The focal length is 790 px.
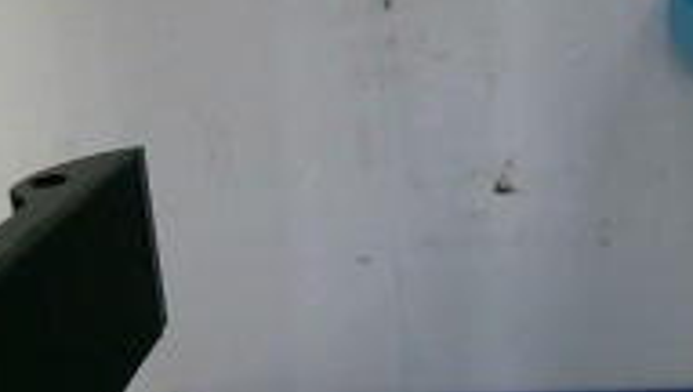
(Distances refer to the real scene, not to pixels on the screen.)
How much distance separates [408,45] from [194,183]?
9.2cm

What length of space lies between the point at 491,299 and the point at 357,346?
0.056 meters

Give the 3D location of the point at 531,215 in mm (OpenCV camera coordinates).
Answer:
(68, 7, 282)

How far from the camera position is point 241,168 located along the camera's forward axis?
28.9 centimetres

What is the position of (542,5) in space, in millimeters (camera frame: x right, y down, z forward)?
(65, -63, 254)

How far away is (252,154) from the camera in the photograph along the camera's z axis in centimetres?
28.6

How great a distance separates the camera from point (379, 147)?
0.279 meters

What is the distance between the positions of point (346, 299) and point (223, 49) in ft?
0.337

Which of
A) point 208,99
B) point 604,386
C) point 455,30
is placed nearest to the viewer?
point 455,30

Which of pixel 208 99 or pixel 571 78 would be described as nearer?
pixel 571 78

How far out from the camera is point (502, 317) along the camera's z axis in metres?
0.298

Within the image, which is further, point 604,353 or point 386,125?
point 604,353

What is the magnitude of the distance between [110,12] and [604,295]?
0.662ft

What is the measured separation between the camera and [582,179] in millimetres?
274

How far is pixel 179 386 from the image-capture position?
32.7 centimetres

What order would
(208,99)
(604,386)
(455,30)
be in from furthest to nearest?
(604,386)
(208,99)
(455,30)

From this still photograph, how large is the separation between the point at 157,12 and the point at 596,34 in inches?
5.80

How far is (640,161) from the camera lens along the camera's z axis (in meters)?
0.269

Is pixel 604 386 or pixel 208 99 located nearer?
pixel 208 99

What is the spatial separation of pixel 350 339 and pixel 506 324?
6.0cm

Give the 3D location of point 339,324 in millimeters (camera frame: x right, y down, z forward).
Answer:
(-1, 49, 308)

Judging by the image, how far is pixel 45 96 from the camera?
0.288 meters

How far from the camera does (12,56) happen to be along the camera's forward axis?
0.284 meters
